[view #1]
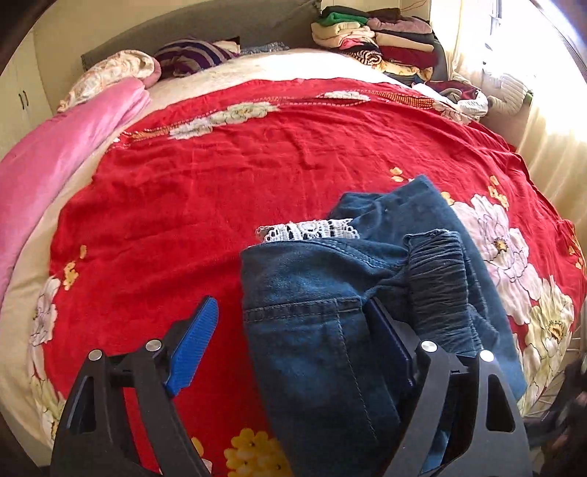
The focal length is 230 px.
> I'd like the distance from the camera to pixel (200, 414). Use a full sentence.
The distance from the camera to pixel (200, 414) is 10.8 cm.
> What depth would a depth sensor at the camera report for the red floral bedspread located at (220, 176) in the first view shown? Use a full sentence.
The z-distance from the camera to the red floral bedspread located at (220, 176) in the first view shown is 23.4 cm.
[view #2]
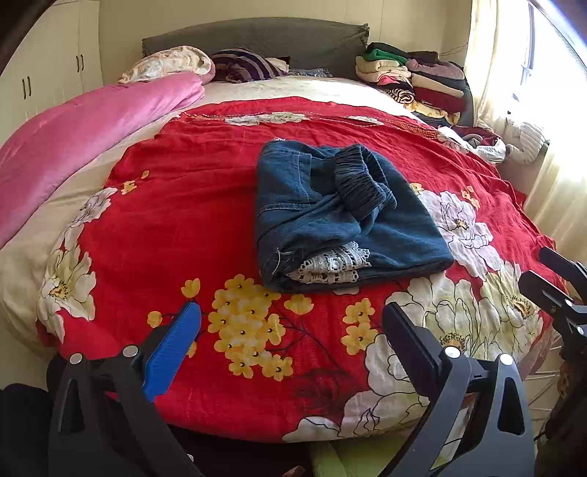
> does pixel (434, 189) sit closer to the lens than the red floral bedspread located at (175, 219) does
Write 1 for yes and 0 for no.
0
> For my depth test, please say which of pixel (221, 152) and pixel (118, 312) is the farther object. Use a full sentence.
Of pixel (221, 152) and pixel (118, 312), the camera is farther from pixel (221, 152).
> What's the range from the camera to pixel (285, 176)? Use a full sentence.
In camera coordinates, pixel (285, 176) has a depth of 20.7 cm.
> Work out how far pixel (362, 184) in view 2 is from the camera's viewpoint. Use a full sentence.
Pixel (362, 184) in view 2 appears at a camera distance of 18.5 cm.
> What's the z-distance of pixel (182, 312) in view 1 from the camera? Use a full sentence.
The depth of pixel (182, 312) in view 1 is 15.0 cm.
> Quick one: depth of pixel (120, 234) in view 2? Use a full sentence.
Relative to the camera, pixel (120, 234) in view 2 sits at a depth of 20.9 cm.
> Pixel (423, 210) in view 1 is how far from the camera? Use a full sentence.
By my estimate, pixel (423, 210) in view 1 is 16.2 cm from the camera.
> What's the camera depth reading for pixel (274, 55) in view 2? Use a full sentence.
The camera is separated from pixel (274, 55) in view 2 by 147.1 cm.
